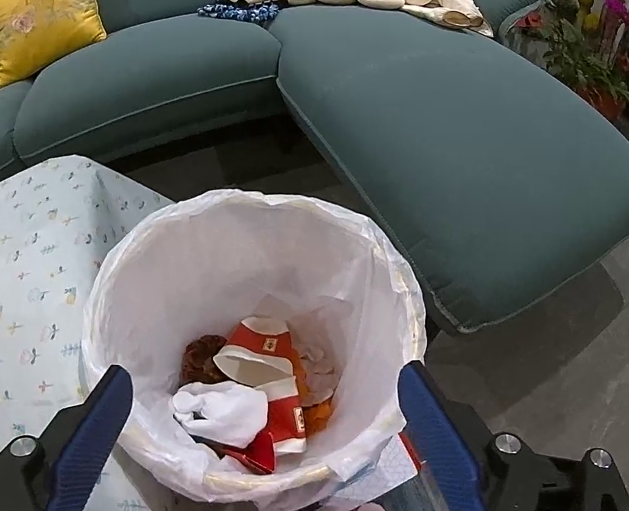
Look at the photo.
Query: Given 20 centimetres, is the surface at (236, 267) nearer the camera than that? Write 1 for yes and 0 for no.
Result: 0
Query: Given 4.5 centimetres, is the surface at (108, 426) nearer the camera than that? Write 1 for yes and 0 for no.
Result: 0
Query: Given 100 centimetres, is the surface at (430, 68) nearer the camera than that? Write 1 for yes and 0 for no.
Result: 1
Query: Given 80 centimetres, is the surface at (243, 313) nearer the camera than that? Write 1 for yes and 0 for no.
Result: 1
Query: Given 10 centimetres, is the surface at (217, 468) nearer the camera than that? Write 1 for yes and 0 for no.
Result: 0
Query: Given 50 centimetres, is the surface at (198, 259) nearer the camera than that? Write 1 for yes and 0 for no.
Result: 1
